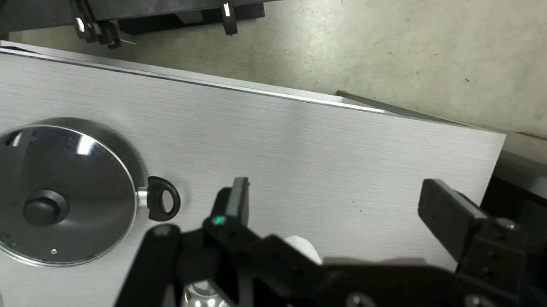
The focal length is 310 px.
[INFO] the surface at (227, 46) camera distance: 145.1 centimeters
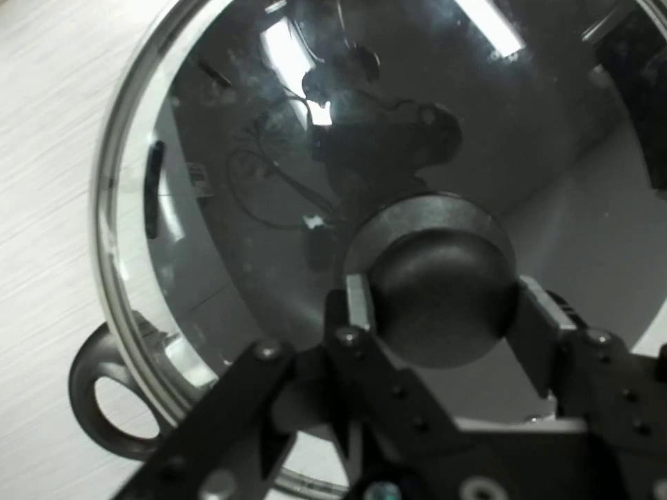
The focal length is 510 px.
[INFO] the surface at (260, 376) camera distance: 10.8 centimeters
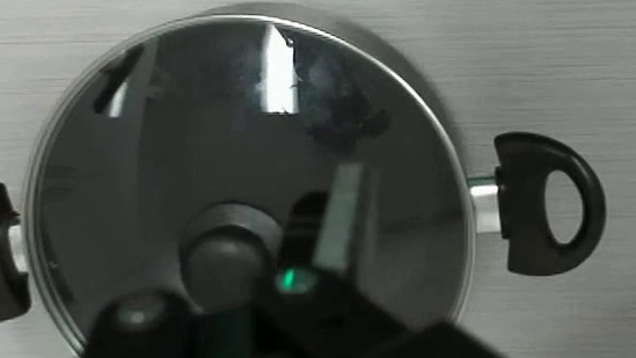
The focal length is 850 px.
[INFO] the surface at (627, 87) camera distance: 52.7 centimeters
